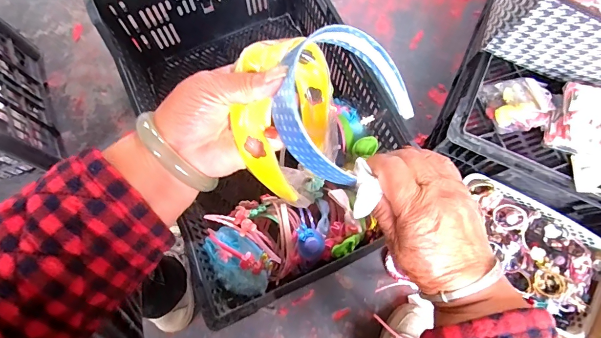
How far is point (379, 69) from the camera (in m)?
0.270
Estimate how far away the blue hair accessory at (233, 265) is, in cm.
61.5
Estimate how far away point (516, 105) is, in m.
0.597
